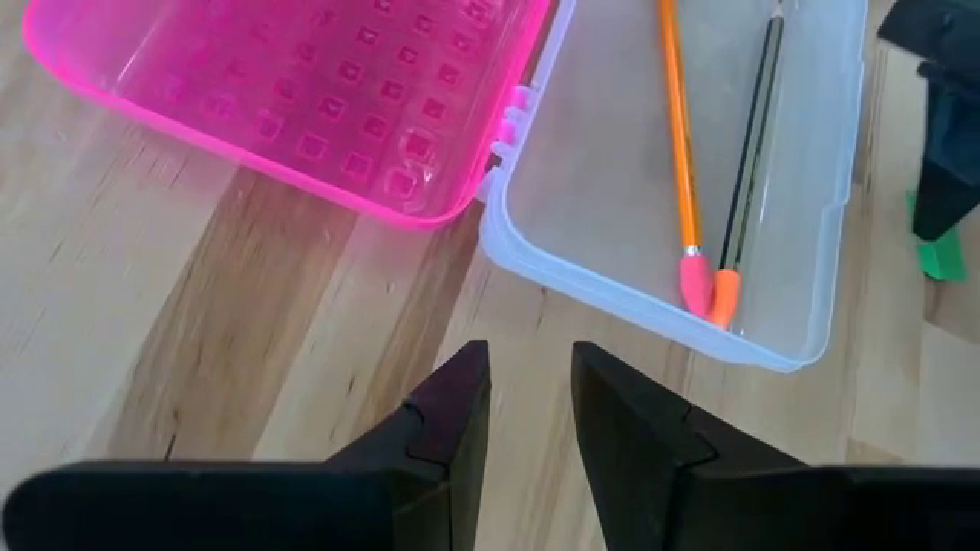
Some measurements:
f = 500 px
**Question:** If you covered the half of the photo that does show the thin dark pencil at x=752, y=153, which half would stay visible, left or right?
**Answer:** left

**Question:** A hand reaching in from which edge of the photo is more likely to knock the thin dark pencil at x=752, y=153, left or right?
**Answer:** right

